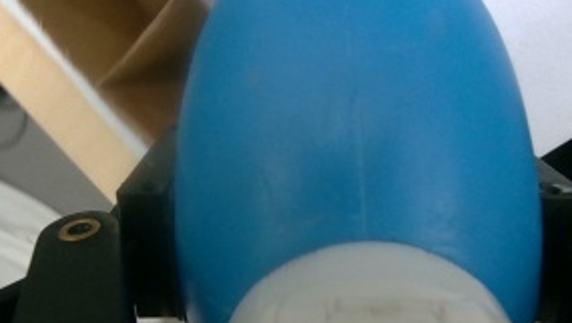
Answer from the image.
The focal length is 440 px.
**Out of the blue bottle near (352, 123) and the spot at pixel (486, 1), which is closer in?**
the blue bottle near (352, 123)

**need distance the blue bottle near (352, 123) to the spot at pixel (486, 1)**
37.2 cm

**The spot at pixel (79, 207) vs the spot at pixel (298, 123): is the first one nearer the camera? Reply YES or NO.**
NO

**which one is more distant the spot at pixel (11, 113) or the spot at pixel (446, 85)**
the spot at pixel (11, 113)

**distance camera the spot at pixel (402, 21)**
7.1 cm

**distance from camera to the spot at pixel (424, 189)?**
6.5 cm

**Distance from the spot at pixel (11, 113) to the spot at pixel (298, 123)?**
143.6 cm

